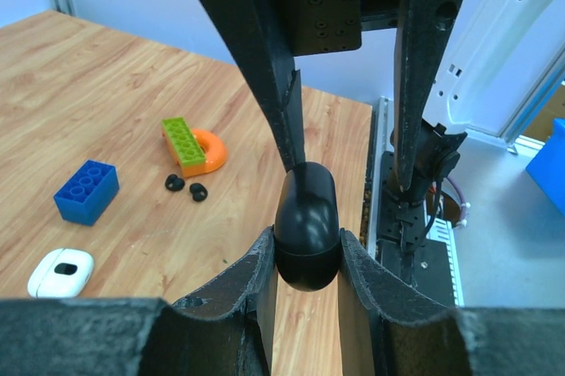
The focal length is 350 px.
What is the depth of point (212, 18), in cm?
12.8
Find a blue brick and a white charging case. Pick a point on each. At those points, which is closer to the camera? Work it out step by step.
Blue brick: pixel (86, 191), depth ≈ 37.9 cm
White charging case: pixel (59, 273), depth ≈ 32.1 cm
Comparison: 32.1 < 37.9
Answer: white charging case
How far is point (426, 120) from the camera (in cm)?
42.5
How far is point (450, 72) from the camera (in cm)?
39.5
